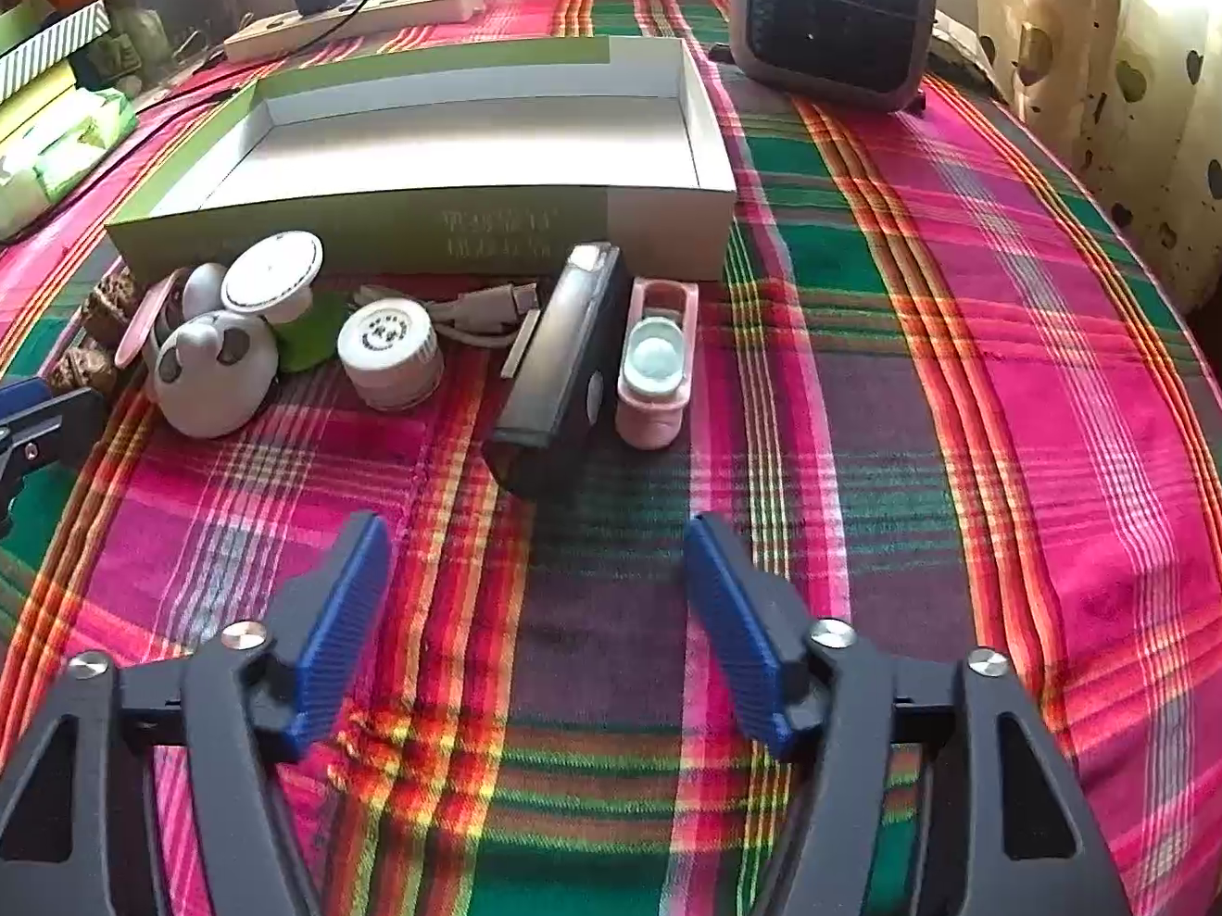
Question: If you stood where the camera is, facing the same way, which way, left or right, would you turn your head to look straight at the white disc?
A. left
B. right
Answer: A. left

Question: If this photo were rotated 90 degrees counterclockwise, would the white disc end up nearer the top or bottom?
A. bottom
B. top
Answer: A. bottom

